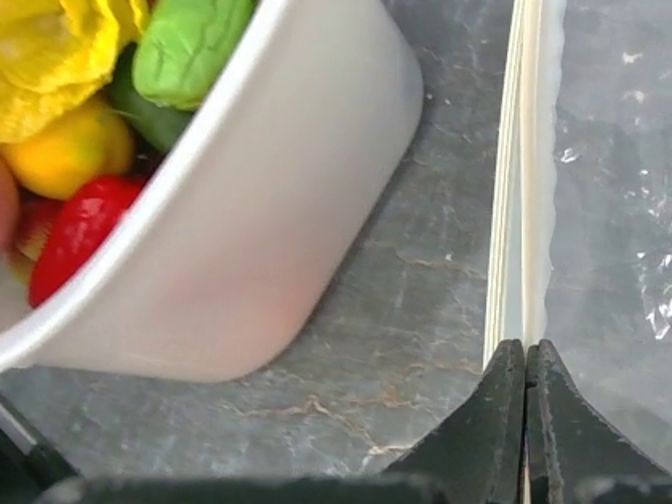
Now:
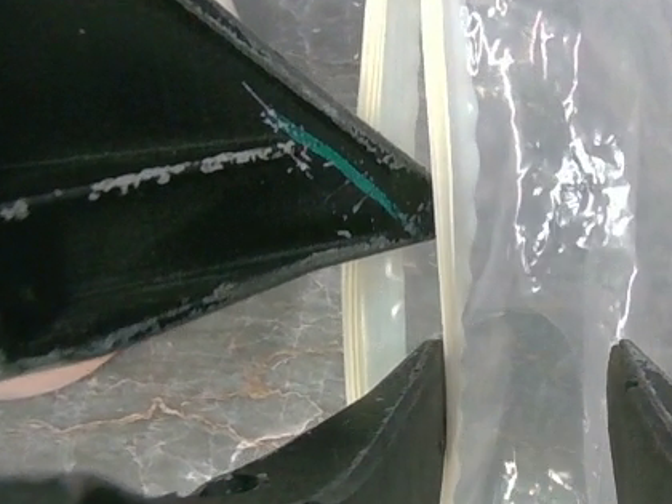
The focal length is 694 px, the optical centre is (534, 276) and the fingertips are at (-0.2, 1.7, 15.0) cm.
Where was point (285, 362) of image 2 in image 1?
[418, 375]
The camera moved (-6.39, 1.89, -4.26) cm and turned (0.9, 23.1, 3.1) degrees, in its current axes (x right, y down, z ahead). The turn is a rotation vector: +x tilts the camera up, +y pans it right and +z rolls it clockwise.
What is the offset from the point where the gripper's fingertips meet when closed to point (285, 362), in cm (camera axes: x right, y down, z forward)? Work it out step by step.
Same point in image 1: (418, 375)
Lens distortion: small
Corrected for the turn = (418, 375) rotated by (-0.9, -23.1, -3.1) degrees = (97, 420)
Shift in x = 97 - 285 = -188 px
Pixels from centre = 97 - 534 = -437 px
Depth = (focal length * move right - pixels from centre * move ahead) / shift = (694 * (-6.39) - (-437) * (-4.26)) / (-188) = (-4434.66 - 1861.62) / (-188) = -6296.28 / (-188) = 33.5 cm
Right of the camera = (x - centre x) * depth / focal length = (285 - 534) * 33.5 / 694 = -12.0 cm
Down from the camera = (y - centre y) * depth / focal length = (362 - 276) * 33.5 / 694 = 4.2 cm
Offset = (right, down, depth) - fingertips = (-12.0, 4.2, 33.5) - (-0.2, 1.7, 15.0) = (-11.8, 2.5, 18.5) cm
Between the fingers? no
